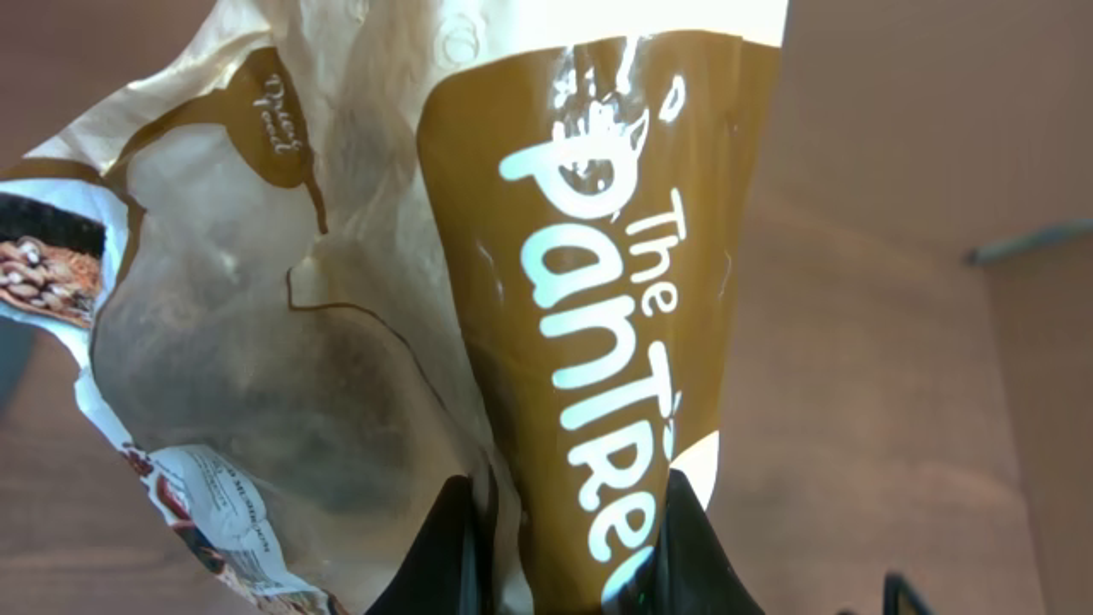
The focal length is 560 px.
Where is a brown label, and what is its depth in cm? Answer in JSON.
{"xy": [586, 139], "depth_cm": 5.8}
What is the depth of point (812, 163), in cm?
81.4
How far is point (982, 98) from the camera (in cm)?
81.7
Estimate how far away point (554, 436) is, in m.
0.063
